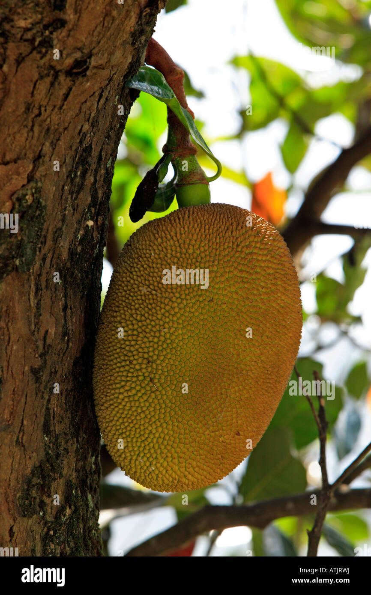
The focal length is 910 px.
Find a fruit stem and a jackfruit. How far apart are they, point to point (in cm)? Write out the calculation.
Fruit stem: pixel (176, 127), depth ≈ 125.0 cm
Jackfruit: pixel (195, 344), depth ≈ 111.6 cm
Gap in the image plane ≈ 29.2 cm
Depth gap = 125.0 - 111.6 = 13.4 cm
Total distance = √(gap in the image plane² + depth gap²) = √(29.2² + 13.4²) = 32.1 cm
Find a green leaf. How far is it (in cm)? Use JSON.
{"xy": [169, 98], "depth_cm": 113.6}
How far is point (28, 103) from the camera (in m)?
0.973
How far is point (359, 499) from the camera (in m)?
1.543
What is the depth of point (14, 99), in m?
0.967
